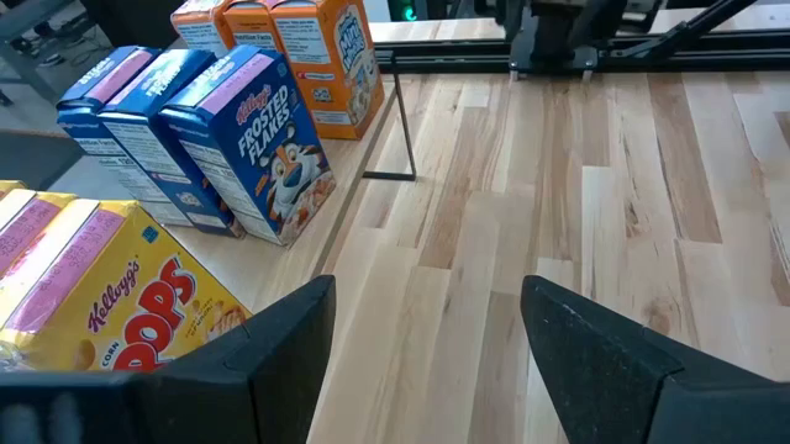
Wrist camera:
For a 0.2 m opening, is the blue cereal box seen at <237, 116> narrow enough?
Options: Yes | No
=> Yes
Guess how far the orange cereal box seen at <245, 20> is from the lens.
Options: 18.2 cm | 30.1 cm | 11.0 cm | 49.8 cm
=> 30.1 cm
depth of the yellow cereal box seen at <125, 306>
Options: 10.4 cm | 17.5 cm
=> 17.5 cm
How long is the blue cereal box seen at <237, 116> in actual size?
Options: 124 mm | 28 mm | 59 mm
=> 124 mm
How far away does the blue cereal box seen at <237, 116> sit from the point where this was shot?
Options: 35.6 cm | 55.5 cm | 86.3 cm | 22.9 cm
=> 22.9 cm
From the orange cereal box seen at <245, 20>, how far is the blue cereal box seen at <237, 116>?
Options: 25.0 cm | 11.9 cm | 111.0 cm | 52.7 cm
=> 11.9 cm
